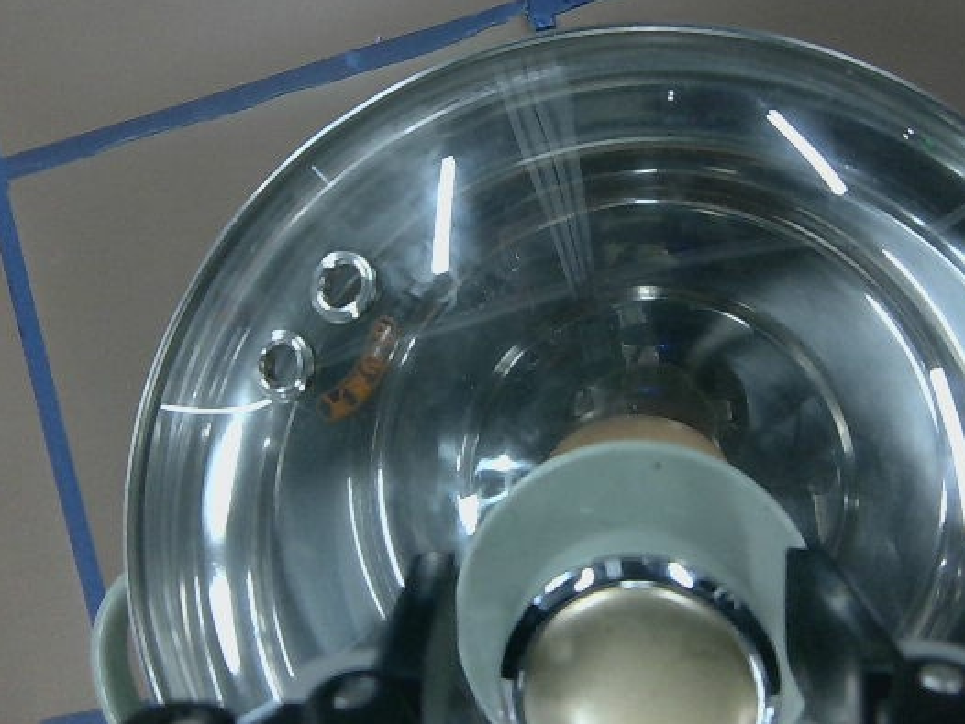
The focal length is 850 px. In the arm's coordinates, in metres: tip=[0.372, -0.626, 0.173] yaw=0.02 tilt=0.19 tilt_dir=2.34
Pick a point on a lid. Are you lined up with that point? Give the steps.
Lid: pixel (556, 208)
Spot straight below the gripper: (618, 598)
Gap right in the picture ≈ -0.018 m
Gap up in the picture ≈ 0.081 m
Picture right, in the arm's axes = (cos(yaw), sin(yaw)) = (cos(0.02), sin(0.02)) = (1.000, 0.020)
Picture up, in the arm's axes = (-sin(yaw), cos(yaw)) = (-0.020, 1.000)
Move = gap right · picture right + gap up · picture up = -0.018 · (1.000, 0.020) + 0.081 · (-0.020, 1.000) = (-0.020, 0.081) m
New position = tip + move = (0.372, -0.626) + (-0.020, 0.081) = (0.352, -0.545) m
Distance to move = √((-0.020)² + 0.081²) = 0.083 m
Lined up (within 0.02 m)? 0.083 ≥ 0.02, so no
